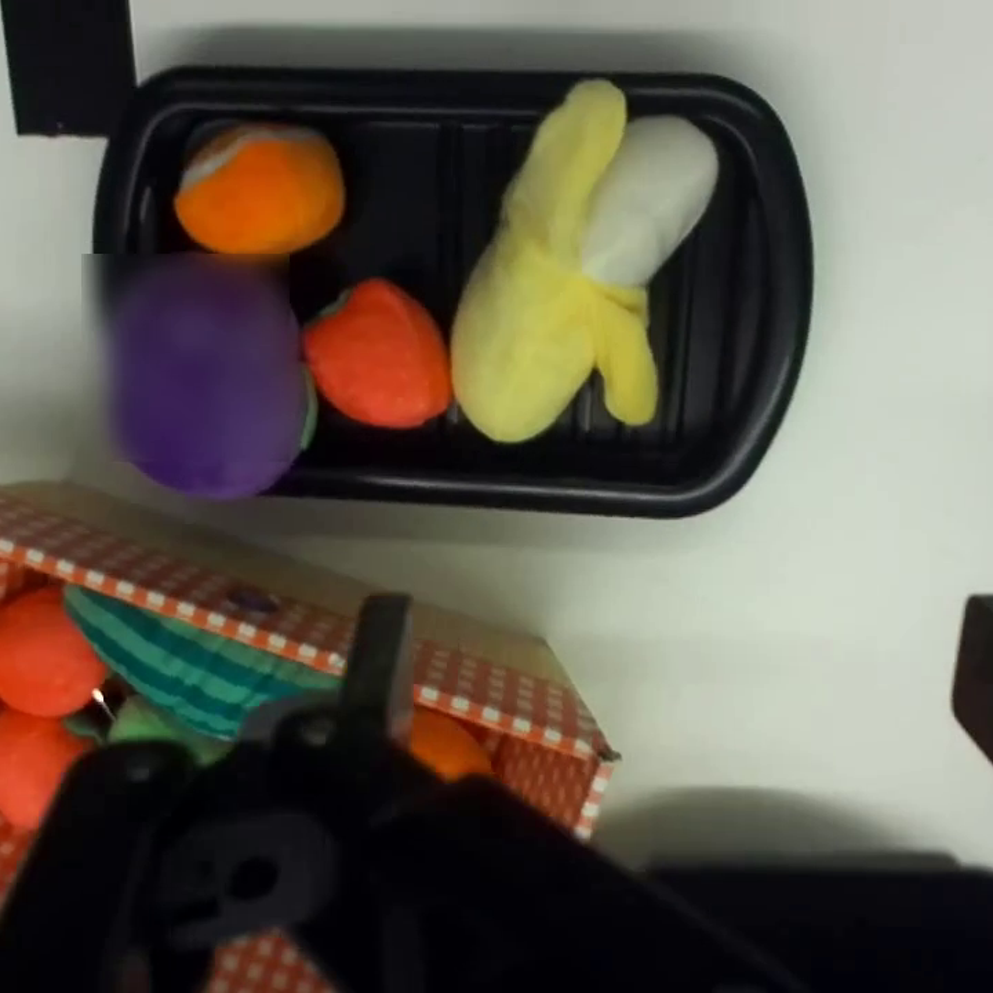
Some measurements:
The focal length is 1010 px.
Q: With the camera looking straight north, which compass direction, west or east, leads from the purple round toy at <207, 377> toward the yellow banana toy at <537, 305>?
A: East
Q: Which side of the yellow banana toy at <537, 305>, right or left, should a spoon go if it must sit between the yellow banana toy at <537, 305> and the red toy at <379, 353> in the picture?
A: Left
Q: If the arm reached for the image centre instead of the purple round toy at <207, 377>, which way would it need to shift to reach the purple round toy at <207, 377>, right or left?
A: Left
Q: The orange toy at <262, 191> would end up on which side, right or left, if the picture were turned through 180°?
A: Right
